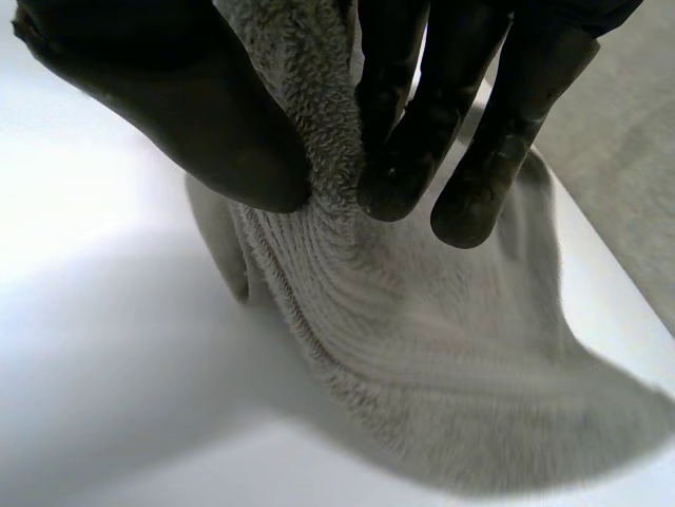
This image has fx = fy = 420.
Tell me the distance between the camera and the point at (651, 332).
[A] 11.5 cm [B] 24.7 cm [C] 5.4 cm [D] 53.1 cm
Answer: [D] 53.1 cm
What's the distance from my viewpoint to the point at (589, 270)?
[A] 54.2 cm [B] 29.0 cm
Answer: [A] 54.2 cm
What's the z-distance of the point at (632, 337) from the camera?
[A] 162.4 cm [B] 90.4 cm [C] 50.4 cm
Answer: [C] 50.4 cm
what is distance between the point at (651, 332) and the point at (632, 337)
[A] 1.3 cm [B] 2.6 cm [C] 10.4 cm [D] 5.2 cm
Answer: [D] 5.2 cm
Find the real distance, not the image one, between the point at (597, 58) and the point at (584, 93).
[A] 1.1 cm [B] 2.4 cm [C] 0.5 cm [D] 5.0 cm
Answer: [D] 5.0 cm
